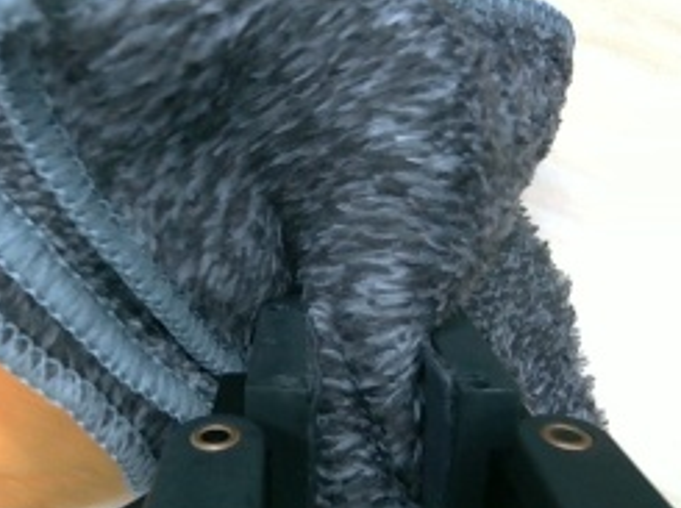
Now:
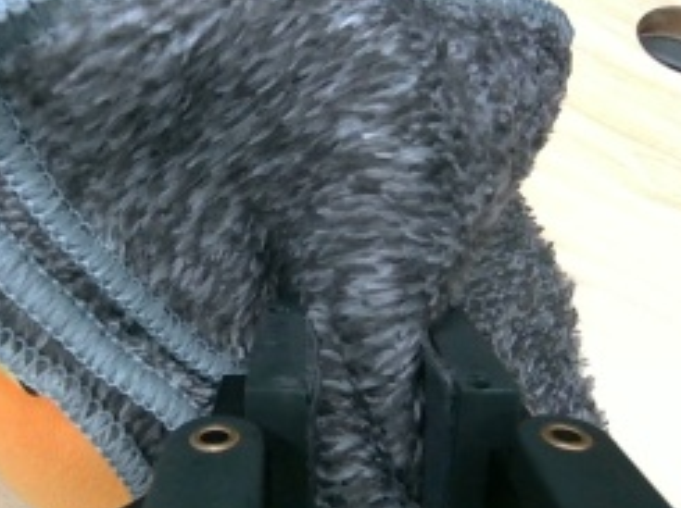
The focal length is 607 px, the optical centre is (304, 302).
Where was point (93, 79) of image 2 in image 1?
moved
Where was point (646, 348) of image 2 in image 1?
[568, 211]
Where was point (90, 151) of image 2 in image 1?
moved
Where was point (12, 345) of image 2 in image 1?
moved
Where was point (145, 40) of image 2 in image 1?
moved
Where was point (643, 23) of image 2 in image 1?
out of view
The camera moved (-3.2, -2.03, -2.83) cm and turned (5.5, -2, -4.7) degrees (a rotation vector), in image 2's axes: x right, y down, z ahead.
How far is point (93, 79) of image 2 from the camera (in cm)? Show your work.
In image 1: it moved, so can't triangulate
Estimated depth ≈ 8.1 cm
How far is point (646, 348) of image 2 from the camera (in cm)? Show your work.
In image 1: (568, 211)
Lens distortion: small
Corrected for the turn = (568, 211) rotated by (-5.5, 2, 4.7) degrees = (596, 292)
Parallax in y = 292 − 348 = -56 px
Pixels from centre = 292 − 302 = -10 px
Depth = (focal length × move down − pixels from centre × move ahead) / parallax = (607 × (-2.03) − (-10) × (-2.83)) / (-56) = (-1232.21 − 28.3) / (-56) = -1260.51 / (-56) = 22.5 cm
